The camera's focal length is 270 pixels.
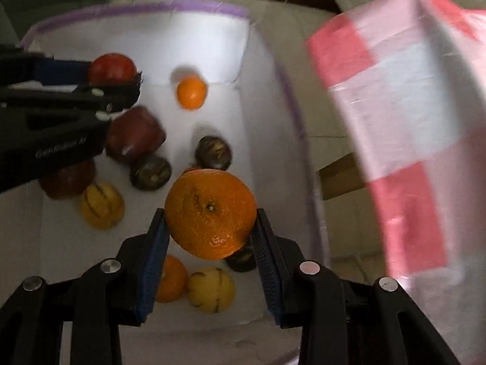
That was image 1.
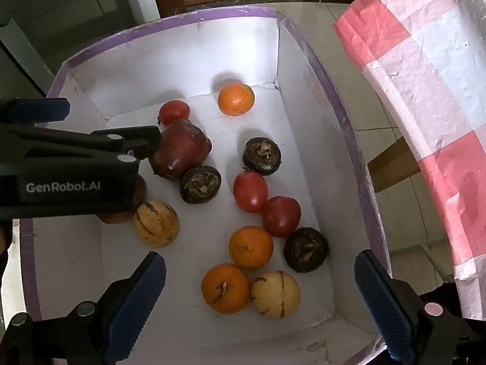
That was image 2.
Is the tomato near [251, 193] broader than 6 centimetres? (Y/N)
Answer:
N
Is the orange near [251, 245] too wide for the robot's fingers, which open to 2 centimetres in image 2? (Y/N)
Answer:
Y
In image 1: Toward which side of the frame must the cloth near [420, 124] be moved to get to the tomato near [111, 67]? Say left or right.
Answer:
left
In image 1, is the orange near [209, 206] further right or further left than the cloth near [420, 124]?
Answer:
left
